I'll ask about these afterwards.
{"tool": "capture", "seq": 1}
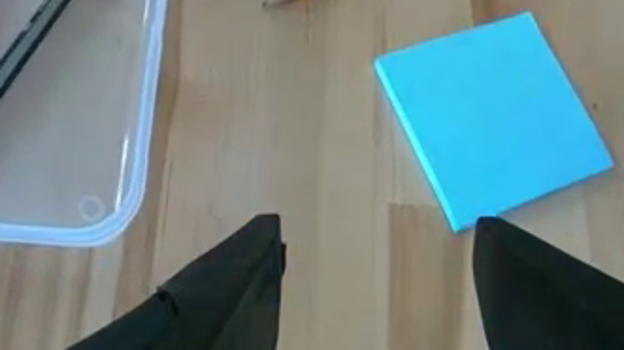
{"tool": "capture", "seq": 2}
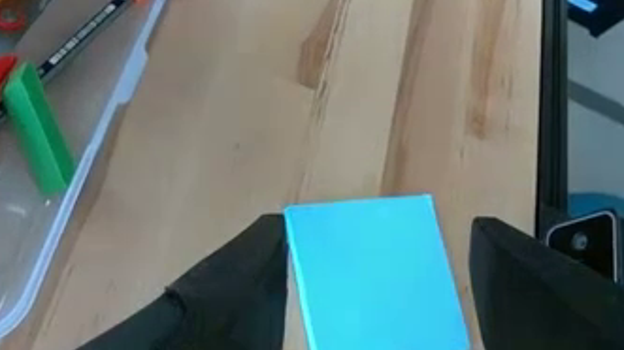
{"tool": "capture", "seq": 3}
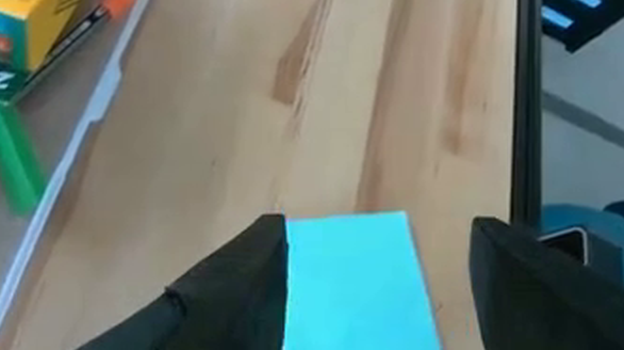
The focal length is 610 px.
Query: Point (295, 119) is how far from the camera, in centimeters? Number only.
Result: 30.6
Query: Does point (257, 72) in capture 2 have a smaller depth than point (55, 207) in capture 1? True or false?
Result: False.
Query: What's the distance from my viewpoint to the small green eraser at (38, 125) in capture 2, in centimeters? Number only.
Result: 22.6
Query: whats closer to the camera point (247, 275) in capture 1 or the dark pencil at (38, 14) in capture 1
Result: point (247, 275) in capture 1
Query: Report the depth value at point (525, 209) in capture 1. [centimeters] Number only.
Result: 23.5
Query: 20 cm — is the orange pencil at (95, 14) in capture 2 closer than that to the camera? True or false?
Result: False.
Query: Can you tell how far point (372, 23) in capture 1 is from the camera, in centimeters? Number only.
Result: 25.1
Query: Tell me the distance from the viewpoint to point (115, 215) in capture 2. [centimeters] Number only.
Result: 24.6
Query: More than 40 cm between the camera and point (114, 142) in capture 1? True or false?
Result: False.
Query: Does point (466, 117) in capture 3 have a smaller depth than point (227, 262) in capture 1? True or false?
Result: False.
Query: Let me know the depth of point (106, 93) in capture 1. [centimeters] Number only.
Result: 22.2
